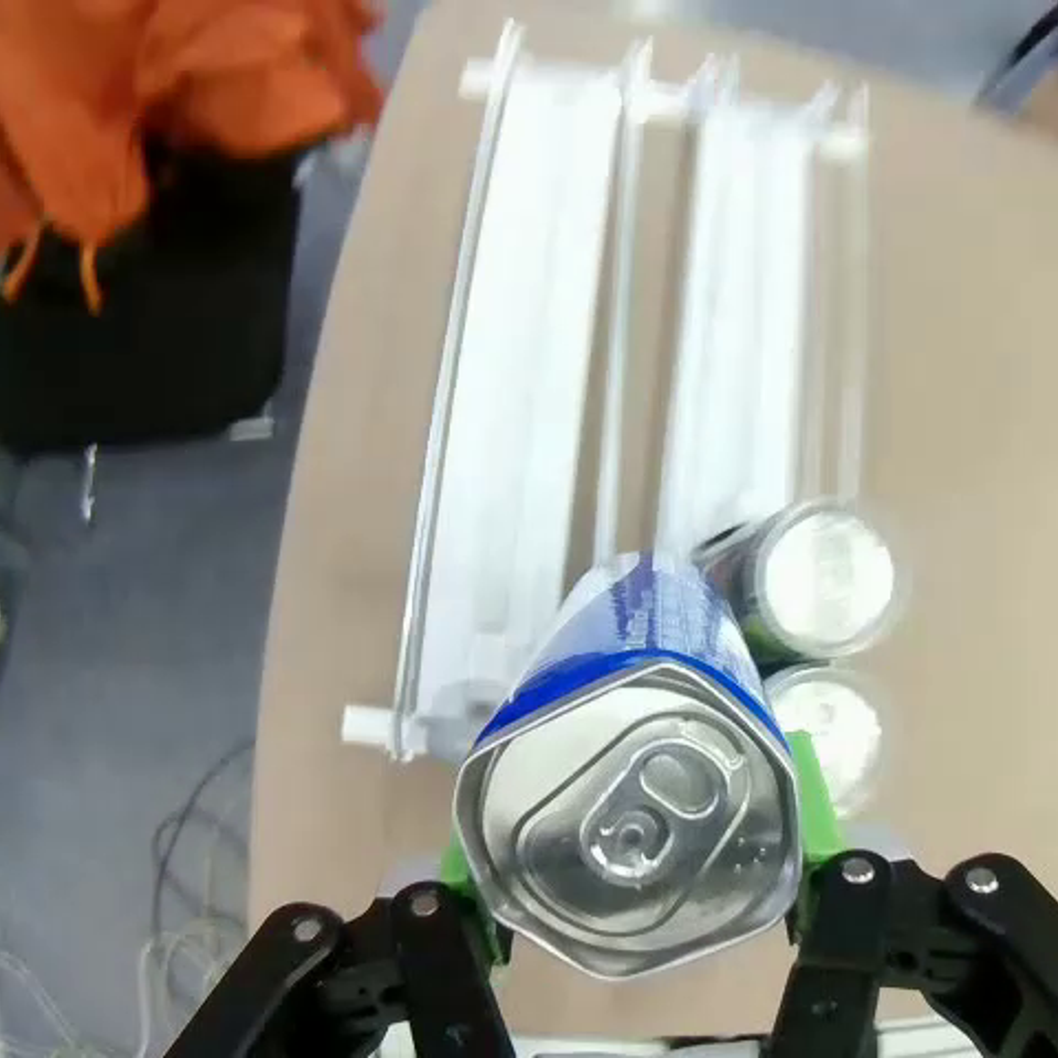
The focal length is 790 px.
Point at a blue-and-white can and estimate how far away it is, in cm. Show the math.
Location: (624, 792)
Edges: (460, 836), (771, 712)
Span in the image = sqrt((771 - 460)**2 + (836 - 712)**2) = 335 px
True span ~ 5.0 cm
Depth = focal length * true span / span in the image = 790 * 5.0 / 335 = 11.8 cm
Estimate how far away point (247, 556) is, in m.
1.258
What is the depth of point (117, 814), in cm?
117.0
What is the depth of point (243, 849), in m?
1.196
